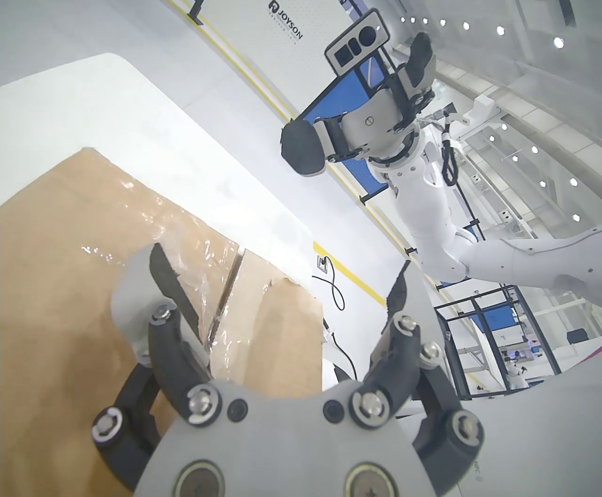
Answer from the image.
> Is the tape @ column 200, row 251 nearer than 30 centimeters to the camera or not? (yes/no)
Yes.
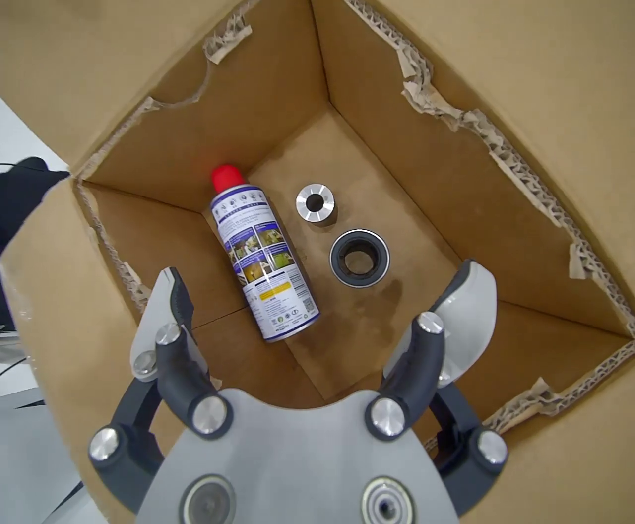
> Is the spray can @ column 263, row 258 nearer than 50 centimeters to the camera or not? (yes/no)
Yes.
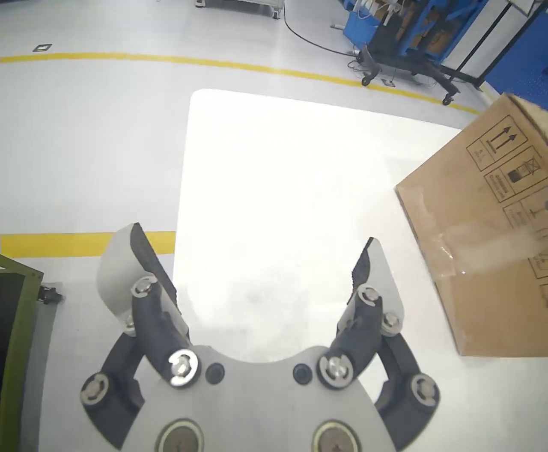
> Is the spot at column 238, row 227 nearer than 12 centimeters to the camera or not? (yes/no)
No.
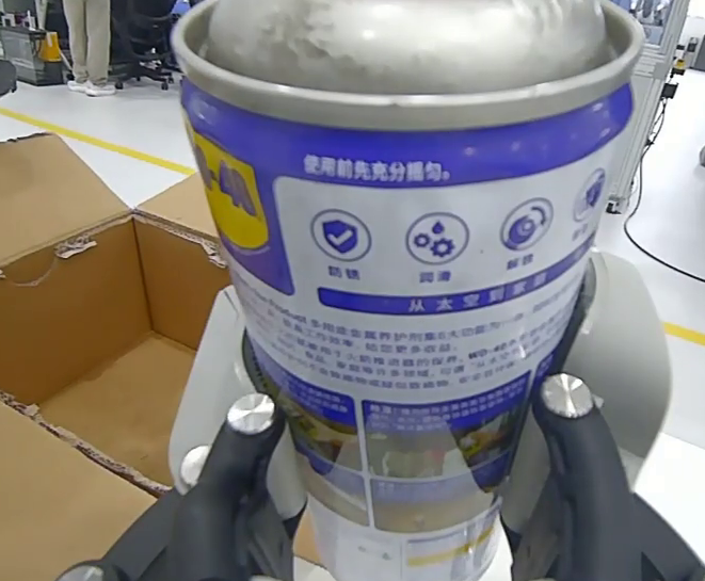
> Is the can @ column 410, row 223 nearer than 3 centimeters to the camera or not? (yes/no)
No.
